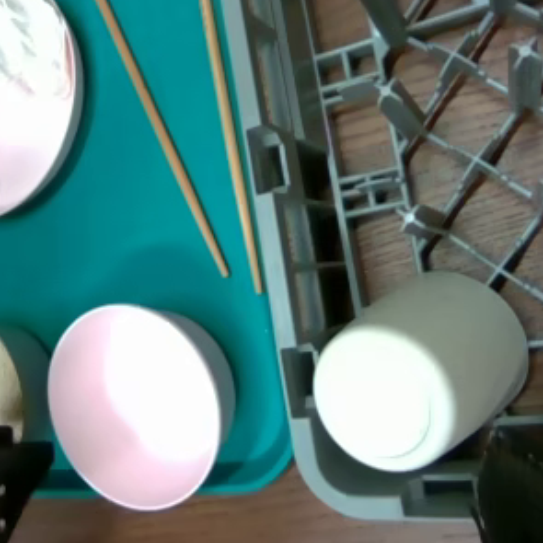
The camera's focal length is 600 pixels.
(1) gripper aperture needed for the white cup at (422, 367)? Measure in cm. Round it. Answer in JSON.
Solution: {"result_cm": 6}
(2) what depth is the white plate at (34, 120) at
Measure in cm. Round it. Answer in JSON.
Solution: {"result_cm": 44}
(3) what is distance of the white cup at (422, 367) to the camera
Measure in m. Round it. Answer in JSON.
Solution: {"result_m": 0.21}
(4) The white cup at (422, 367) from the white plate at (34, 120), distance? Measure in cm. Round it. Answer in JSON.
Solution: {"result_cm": 34}
